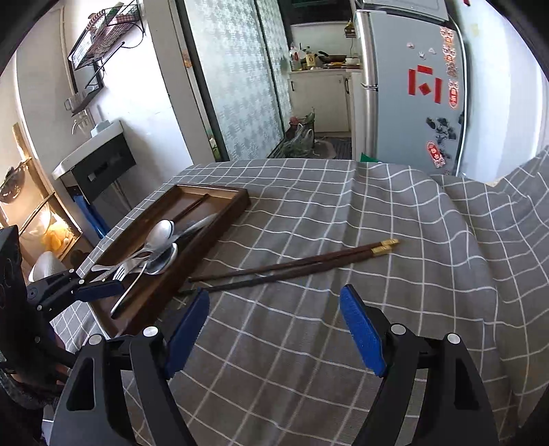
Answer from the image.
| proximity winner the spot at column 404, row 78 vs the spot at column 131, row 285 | spot at column 131, row 285 |
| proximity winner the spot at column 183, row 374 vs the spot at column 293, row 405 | spot at column 293, row 405 |
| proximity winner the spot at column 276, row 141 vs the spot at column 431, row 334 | spot at column 431, row 334 |
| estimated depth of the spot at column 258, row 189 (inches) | 13.5 |
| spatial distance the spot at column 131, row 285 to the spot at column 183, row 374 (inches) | 5.3 |
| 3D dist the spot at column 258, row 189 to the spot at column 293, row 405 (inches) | 12.0 |
